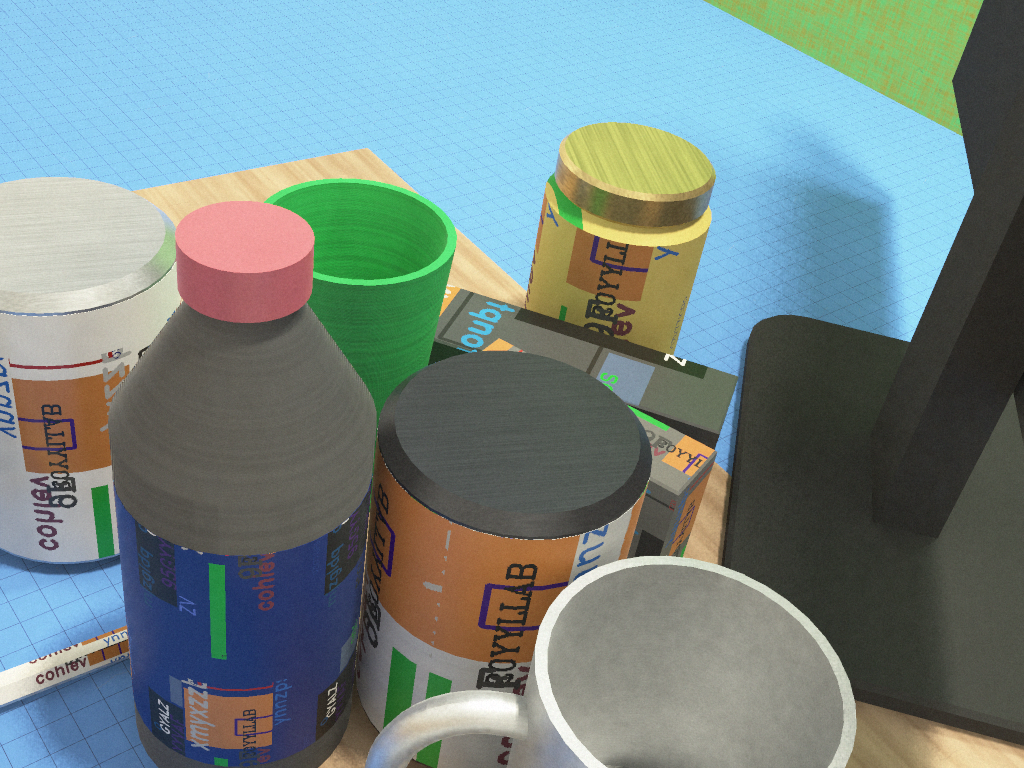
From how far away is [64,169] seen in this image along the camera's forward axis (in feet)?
1.96

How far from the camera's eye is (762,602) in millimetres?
301

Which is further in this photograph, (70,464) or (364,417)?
(70,464)

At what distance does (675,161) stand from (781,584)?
0.17 meters

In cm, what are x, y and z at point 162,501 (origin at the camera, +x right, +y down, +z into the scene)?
(-8.0, 2.7, 26.9)

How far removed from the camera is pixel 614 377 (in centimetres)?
44.2

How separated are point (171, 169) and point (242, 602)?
15.00 inches

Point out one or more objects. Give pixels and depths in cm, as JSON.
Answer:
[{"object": "can", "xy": [486, 528], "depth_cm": 28.6}]

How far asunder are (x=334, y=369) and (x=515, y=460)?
54mm

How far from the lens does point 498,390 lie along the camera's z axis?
32.3 centimetres

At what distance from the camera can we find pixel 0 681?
1.138ft

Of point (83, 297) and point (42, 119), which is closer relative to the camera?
point (83, 297)

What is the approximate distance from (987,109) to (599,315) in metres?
0.23

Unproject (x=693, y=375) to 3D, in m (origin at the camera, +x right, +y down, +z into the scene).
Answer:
(0.069, -0.003, 0.450)

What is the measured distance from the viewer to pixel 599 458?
1.005ft

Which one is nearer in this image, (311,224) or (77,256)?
(77,256)

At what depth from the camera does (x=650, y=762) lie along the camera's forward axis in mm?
355

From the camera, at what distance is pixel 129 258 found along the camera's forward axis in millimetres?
348
